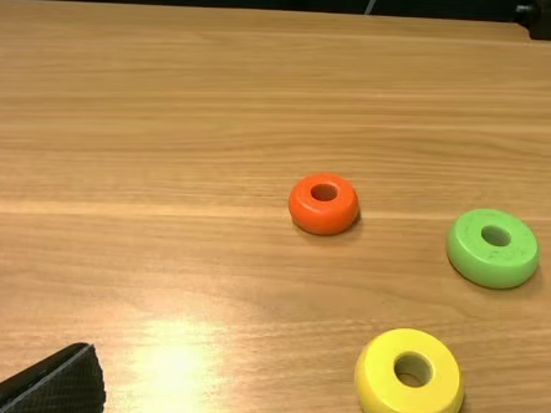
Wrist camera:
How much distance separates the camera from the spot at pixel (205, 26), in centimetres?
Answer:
Seen from the camera, the spot at pixel (205, 26) lies at a depth of 53.7 cm.
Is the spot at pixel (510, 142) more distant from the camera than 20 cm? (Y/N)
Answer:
Y
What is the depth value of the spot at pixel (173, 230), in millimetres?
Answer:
The estimated depth of the spot at pixel (173, 230) from the camera is 304 mm.
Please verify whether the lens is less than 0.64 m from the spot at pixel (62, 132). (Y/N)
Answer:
Y
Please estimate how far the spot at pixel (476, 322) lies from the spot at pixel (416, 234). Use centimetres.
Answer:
The distance separating the spot at pixel (476, 322) and the spot at pixel (416, 234) is roughly 7.0 cm.
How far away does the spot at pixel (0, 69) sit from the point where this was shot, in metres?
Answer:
The spot at pixel (0, 69) sits 0.460 m from the camera.
